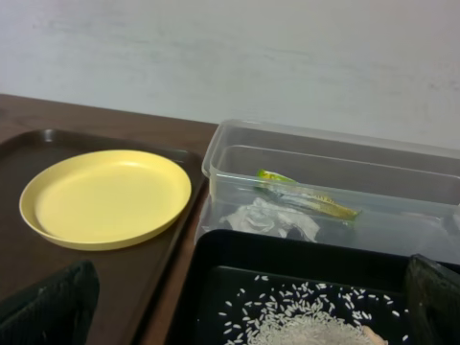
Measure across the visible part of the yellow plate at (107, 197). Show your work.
True size ~ 18.1 cm
Edge pixels: (20, 200), (188, 200)
Apparent size = 188 - 20 = 168 px
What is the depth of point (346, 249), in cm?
28.6
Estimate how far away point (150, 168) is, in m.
0.43
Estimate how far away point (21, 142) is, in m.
0.46
